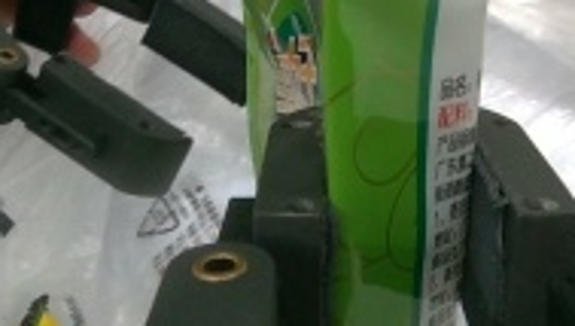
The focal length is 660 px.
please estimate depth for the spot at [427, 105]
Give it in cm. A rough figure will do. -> 7 cm
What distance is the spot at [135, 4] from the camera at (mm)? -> 214 mm
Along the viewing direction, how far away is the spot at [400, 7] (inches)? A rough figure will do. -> 3 in
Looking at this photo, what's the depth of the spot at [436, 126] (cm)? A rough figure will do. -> 8 cm
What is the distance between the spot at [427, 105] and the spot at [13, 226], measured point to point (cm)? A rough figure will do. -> 20 cm
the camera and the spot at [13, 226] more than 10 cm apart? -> yes
